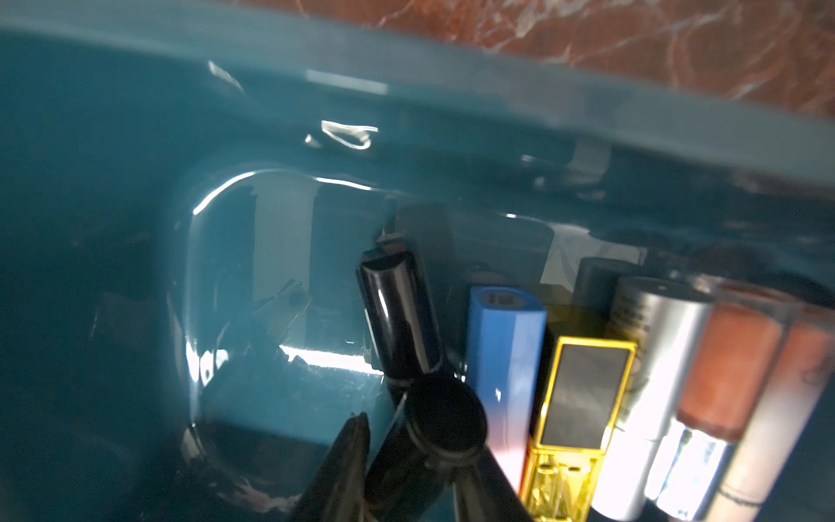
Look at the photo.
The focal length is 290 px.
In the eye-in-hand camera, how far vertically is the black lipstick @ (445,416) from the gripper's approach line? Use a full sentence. The gripper's vertical error to the black lipstick @ (445,416), expressed in its own frame, is 2.8 cm up.
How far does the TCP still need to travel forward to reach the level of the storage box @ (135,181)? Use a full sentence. For the fingertips to be even with the storage box @ (135,181), the arm must advance 1.5 cm.
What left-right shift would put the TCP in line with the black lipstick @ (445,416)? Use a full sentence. Centering the tool tip on the black lipstick @ (445,416) calls for a sideways translation of 0.8 cm right.
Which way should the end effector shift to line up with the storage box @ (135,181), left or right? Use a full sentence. To bring the tool in line with the storage box @ (135,181), nudge it left.
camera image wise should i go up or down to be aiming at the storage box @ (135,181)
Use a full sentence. Going by the hand-eye camera, the hand must shift toward the storage box @ (135,181) up.
